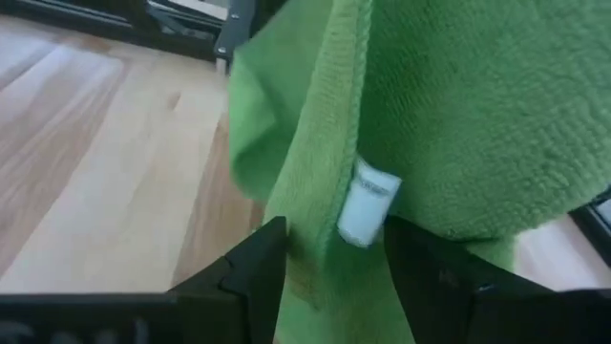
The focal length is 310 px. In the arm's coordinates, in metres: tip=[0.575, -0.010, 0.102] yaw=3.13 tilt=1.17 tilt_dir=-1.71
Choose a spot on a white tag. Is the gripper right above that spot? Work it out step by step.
White tag: at (368, 212)
Where the gripper would land: (336, 226)
Error right in the picture ≈ 0.000 m
Error up in the picture ≈ -0.011 m, ignoring height (the point only appears above the landing spot because of the viewpoint)
Picture right, in the arm's axes = (cos(yaw), sin(yaw)) = (cos(3.13), sin(3.13)) = (-1.000, 0.012)
Picture up, in the arm's axes = (-sin(yaw), cos(yaw)) = (-0.012, -1.000)
Move = error right × picture right + error up × picture up = 0.000 × (-1.000, 0.012) + (-0.011) × (-0.012, -1.000) = (0.000, 0.011) m
Target = tip + move = (0.575, -0.010) + (0.000, 0.011) = (0.575, 0.001) m
Length of the move = √(0.000² + 0.011²) = 0.011 m
Lined up (within 0.02 m)? 0.011 < 0.02, so yes
